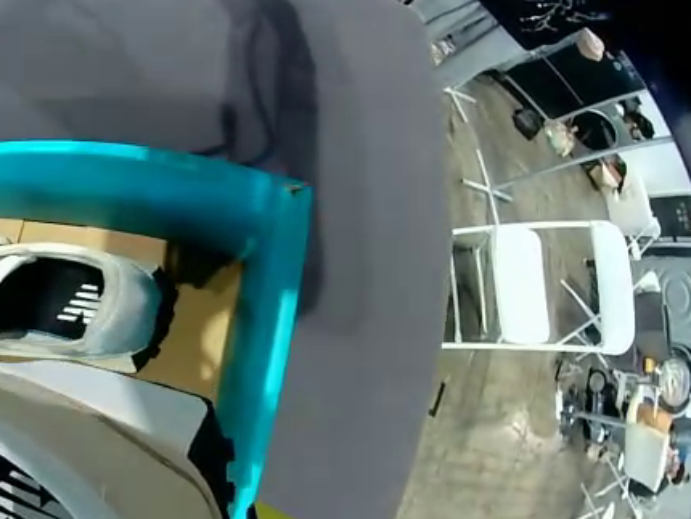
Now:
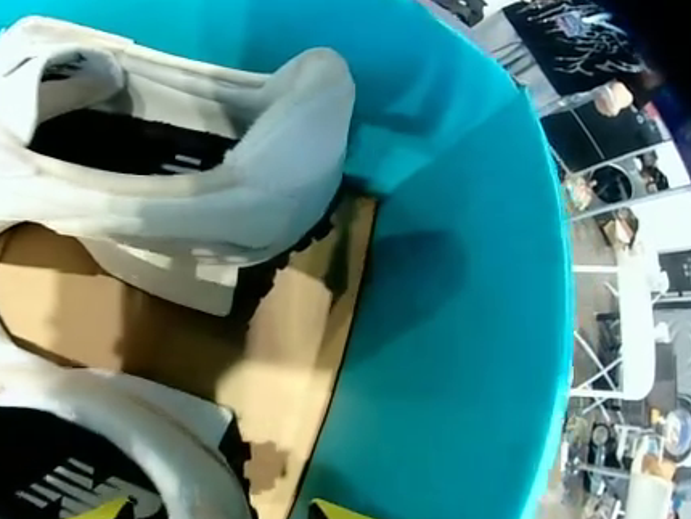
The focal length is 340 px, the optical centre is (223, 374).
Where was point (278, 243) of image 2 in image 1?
[137, 348]
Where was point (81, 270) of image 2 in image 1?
hidden
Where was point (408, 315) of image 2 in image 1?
[236, 368]
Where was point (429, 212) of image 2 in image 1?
[253, 289]
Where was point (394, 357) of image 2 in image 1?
[229, 394]
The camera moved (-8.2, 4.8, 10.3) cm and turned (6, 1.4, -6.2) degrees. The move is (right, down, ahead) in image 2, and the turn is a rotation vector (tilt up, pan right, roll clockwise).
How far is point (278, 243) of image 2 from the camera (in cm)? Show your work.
In image 1: (137, 348)
Lens distortion: too large to triangulate
Depth by eye ≈ 11.9 cm
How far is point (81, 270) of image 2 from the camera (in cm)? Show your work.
In image 1: hidden, so can't triangulate
Depth by eye ≈ 16.7 cm
